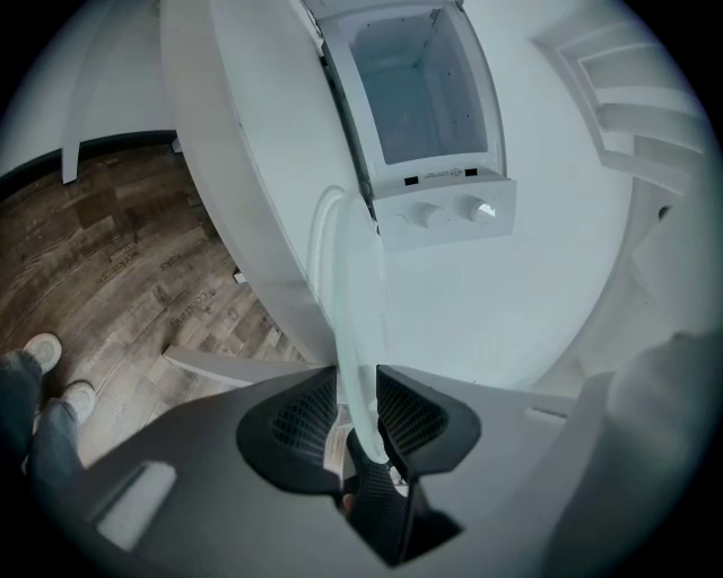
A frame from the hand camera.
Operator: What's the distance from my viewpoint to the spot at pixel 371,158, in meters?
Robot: about 0.231 m
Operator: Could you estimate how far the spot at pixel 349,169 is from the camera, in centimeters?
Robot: about 20.8 cm
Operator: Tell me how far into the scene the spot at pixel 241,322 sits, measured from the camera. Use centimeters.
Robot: about 79.9 cm
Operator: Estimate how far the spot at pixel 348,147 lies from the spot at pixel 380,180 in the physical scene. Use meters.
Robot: about 0.074 m
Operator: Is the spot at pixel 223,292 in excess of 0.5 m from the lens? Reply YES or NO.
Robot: YES
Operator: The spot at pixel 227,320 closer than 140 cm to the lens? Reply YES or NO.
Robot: YES
